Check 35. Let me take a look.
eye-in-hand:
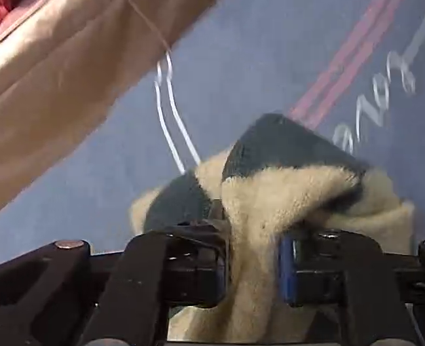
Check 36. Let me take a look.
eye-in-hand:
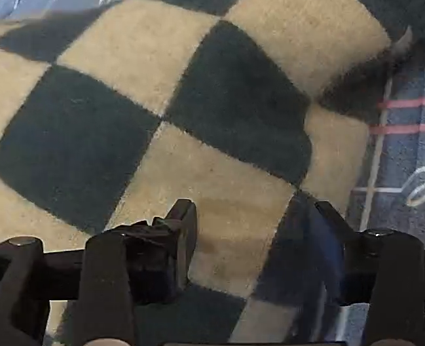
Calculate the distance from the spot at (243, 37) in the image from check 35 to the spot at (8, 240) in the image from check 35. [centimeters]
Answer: About 29.7 cm
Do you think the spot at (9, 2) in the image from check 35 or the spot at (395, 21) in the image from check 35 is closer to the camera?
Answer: The spot at (395, 21) in the image from check 35
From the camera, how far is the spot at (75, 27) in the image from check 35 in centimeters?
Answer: About 99.9 cm
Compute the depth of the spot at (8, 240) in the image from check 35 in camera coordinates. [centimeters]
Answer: About 45.2 cm
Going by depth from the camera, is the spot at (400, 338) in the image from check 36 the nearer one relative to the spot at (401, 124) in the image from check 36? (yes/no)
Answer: Yes
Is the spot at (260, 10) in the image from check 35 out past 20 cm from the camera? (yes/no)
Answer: Yes
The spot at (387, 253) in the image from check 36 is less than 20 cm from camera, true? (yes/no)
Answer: Yes
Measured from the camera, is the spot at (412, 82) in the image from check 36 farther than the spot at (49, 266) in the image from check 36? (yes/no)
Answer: Yes
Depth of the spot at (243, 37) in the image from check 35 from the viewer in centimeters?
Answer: About 39.8 cm
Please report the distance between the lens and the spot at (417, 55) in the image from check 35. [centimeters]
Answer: About 26.2 cm
